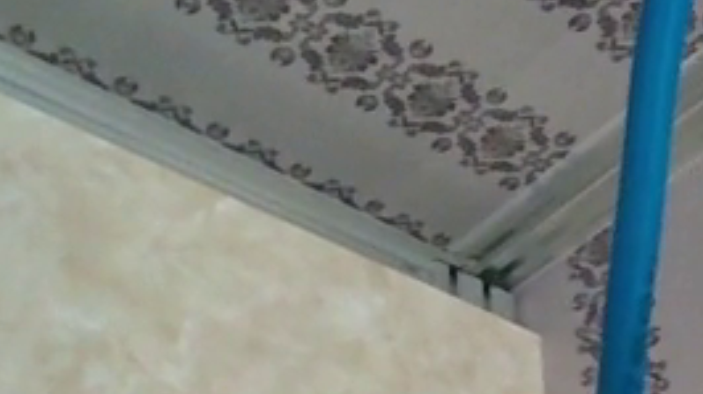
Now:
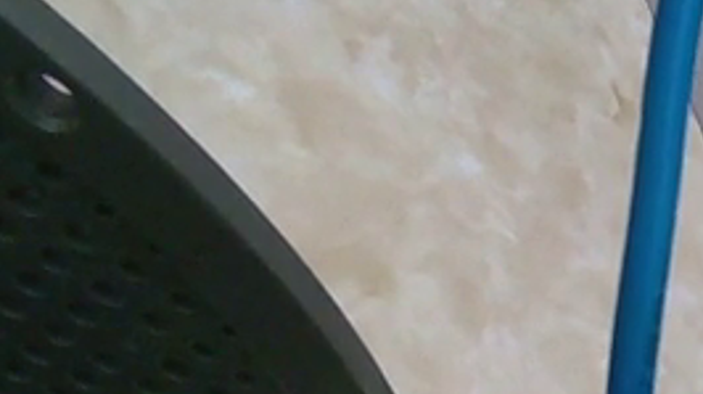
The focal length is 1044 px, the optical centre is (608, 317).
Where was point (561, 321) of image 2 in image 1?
out of view
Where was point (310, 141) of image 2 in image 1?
out of view
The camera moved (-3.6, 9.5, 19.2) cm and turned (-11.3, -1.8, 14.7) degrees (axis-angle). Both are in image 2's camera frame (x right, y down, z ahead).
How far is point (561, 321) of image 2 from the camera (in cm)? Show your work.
Match in image 1: out of view, so can't triangulate
Depth: about 35.9 cm
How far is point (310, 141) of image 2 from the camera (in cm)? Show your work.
Match in image 1: out of view, so can't triangulate
Depth: about 33.7 cm
